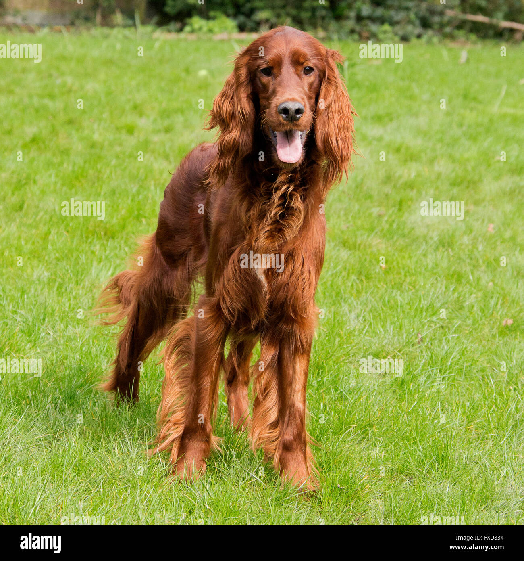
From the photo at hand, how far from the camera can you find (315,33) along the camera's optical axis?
12.5 meters

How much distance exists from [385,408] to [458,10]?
1418cm

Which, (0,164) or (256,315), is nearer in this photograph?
(256,315)

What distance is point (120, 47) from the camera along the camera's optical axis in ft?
30.9

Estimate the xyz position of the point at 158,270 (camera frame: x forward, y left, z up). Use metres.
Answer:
(3.32, 0.51, 0.05)

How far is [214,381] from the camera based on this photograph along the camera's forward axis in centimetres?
280

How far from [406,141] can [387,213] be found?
1.86 m

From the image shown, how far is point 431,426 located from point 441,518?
581mm

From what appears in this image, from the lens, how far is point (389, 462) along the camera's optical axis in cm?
286

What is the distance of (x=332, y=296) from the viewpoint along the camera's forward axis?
4262mm

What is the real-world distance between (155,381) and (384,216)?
2.74 m

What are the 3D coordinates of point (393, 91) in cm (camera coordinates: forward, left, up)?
(863, -170, 244)

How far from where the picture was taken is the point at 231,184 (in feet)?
8.91

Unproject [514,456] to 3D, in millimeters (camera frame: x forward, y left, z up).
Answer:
(2932, -1111, -773)

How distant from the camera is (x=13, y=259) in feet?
14.5

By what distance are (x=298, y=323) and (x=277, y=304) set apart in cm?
13

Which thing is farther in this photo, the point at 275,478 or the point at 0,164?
the point at 0,164

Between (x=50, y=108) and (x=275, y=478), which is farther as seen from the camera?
(x=50, y=108)

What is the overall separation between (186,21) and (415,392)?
11.1m

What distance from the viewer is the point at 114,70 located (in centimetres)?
838

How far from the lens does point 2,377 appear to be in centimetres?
327

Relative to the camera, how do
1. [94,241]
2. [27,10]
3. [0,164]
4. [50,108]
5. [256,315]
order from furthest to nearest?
1. [27,10]
2. [50,108]
3. [0,164]
4. [94,241]
5. [256,315]

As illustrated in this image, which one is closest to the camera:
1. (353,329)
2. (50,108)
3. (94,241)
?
(353,329)
